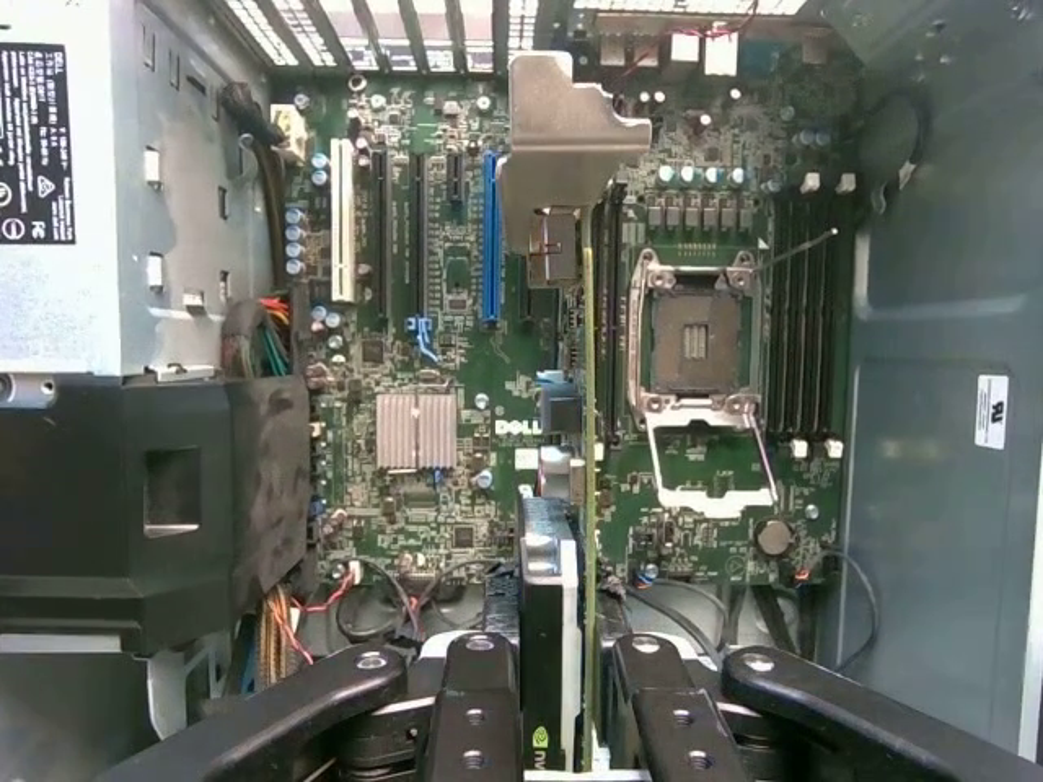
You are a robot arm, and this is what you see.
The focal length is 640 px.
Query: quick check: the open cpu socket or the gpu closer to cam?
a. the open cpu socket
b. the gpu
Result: b. the gpu
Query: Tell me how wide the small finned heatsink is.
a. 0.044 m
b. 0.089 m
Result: a. 0.044 m
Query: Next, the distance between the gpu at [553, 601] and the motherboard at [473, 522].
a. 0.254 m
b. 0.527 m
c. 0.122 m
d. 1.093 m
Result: a. 0.254 m
